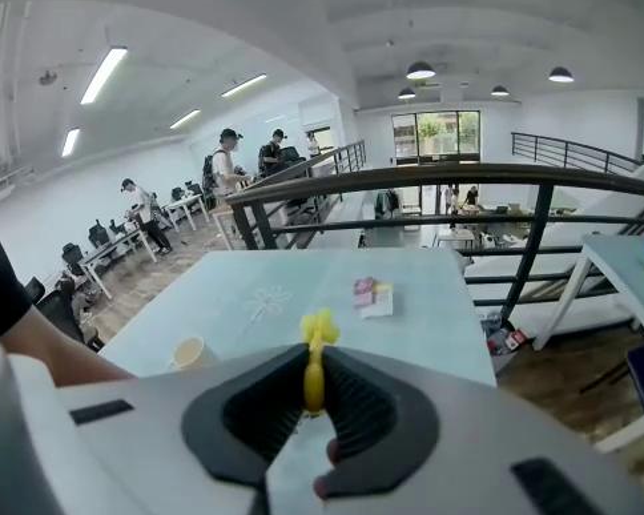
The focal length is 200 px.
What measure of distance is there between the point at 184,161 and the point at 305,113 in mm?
3983

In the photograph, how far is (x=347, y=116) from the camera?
4.733 metres

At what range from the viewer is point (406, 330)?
442mm

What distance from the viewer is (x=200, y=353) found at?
38.0cm

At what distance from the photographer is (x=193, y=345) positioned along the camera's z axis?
41.1 cm

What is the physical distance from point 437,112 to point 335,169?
15.678 feet

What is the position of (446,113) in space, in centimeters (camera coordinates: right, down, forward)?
(385.9, -441.1, 476.8)

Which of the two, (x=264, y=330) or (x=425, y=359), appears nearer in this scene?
(x=425, y=359)

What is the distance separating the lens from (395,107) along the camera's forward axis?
16.630 ft

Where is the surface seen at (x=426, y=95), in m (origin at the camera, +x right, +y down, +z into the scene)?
(3.111, -4.788, 4.521)

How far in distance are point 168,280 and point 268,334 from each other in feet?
9.151

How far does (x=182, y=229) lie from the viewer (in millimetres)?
4462

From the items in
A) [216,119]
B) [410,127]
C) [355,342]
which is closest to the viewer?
[355,342]

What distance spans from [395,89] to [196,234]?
674.2 cm

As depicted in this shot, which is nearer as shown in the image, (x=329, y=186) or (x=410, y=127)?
(x=329, y=186)

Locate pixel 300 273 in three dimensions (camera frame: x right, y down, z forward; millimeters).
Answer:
(-80, 58, 725)

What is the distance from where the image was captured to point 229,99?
4043 millimetres

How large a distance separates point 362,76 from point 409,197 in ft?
13.767

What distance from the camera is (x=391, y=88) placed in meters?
4.712

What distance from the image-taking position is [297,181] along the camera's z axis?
875 millimetres

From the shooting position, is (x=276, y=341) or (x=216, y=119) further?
(x=216, y=119)

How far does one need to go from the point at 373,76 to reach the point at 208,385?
282.98 inches

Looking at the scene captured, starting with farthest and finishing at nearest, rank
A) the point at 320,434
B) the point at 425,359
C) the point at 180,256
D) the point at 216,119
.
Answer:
the point at 216,119 > the point at 180,256 > the point at 425,359 > the point at 320,434
